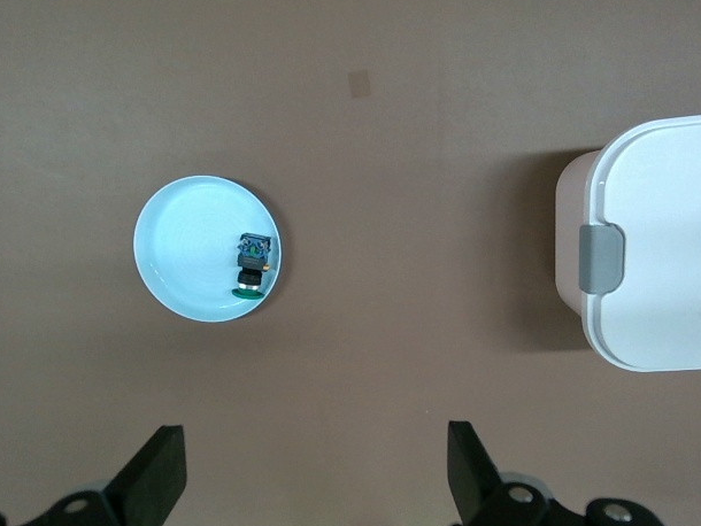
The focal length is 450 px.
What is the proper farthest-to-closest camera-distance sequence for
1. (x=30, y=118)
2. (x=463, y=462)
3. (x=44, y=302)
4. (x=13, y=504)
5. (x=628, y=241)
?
1. (x=13, y=504)
2. (x=44, y=302)
3. (x=30, y=118)
4. (x=628, y=241)
5. (x=463, y=462)

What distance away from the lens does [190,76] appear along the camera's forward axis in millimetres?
525

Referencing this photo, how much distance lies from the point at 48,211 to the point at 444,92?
0.52 m

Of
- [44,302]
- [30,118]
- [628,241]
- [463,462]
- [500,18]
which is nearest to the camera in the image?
[463,462]

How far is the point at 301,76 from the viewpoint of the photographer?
0.52 m

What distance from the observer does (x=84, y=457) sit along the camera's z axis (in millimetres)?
630

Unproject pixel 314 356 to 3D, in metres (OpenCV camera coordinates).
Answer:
(-0.048, 0.124, 0.591)

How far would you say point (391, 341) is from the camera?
585mm

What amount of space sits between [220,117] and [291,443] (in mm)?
442

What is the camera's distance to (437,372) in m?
0.59

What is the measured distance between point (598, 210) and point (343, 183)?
27.9cm

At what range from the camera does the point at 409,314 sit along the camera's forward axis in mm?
577

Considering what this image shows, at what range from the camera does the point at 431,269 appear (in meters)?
0.56

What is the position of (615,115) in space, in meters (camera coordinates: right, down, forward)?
(0.313, -0.174, 0.524)

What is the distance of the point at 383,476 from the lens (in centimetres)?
62.4

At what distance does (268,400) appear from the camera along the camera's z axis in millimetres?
605

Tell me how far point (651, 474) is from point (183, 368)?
65.9 cm

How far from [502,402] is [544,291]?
161 mm

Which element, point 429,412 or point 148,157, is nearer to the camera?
point 148,157

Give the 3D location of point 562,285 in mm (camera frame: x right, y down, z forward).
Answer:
(253, 27, 531)

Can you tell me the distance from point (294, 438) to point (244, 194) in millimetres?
339

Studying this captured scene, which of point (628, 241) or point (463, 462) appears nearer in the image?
point (463, 462)

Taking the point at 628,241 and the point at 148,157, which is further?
the point at 148,157
